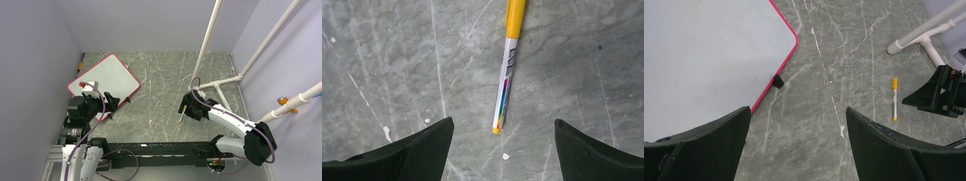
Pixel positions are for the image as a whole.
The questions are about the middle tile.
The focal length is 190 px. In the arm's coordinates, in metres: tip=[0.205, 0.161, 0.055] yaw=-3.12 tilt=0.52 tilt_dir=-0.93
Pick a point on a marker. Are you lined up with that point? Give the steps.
Marker: at (507, 77)
Going straight down, the gripper lands at: (519, 97)
Gap right in the picture ≈ -0.010 m
Gap up in the picture ≈ 0.023 m
Picture right, in the arm's axes = (cos(yaw), sin(yaw)) = (cos(-3.12), sin(-3.12)) = (-1.000, -0.022)
Picture up, in the arm's axes = (-sin(yaw), cos(yaw)) = (0.022, -1.000)
Move = gap right × picture right + gap up × picture up = -0.010 × (-1.000, -0.022) + 0.023 × (0.022, -1.000) = (0.011, -0.023) m
Target = tip + move = (0.205, 0.161) + (0.011, -0.023) = (0.216, 0.138) m
Length of the move = √(0.011² + (-0.023)²) = 0.025 m
Lined up (within 0.02 m)? 0.025 ≥ 0.02, so no
